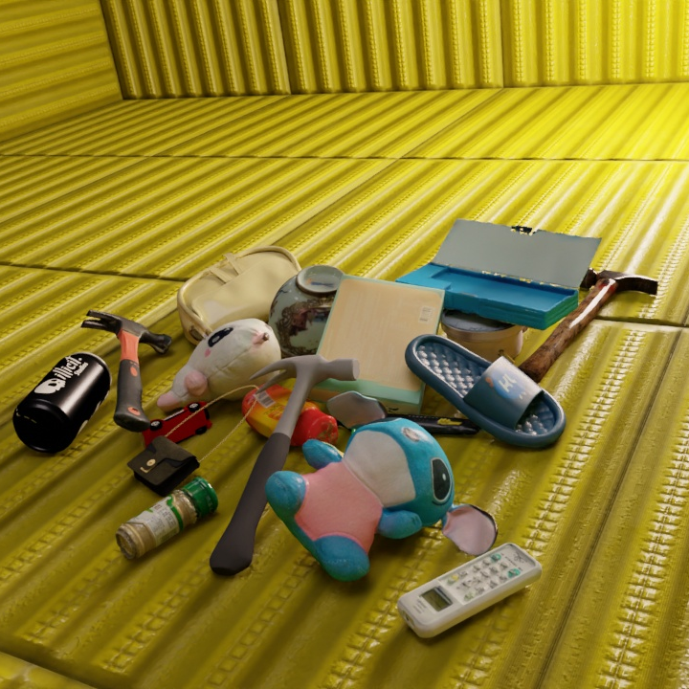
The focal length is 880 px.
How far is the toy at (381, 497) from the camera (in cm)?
86.8
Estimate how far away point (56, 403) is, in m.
1.113
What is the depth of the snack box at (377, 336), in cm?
113.1
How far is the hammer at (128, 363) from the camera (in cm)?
117.3
